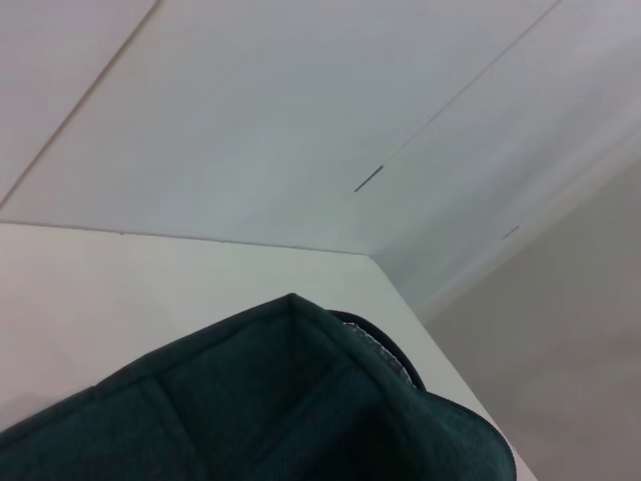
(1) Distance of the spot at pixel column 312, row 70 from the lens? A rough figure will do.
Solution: 46 centimeters
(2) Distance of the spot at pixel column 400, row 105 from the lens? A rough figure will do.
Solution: 58 centimeters
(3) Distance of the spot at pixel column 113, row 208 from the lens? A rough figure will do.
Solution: 47 centimeters
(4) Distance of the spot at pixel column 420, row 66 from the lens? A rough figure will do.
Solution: 54 centimeters
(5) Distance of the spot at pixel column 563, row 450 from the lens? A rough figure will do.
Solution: 165 centimeters
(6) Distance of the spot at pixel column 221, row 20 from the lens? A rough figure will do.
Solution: 37 centimeters
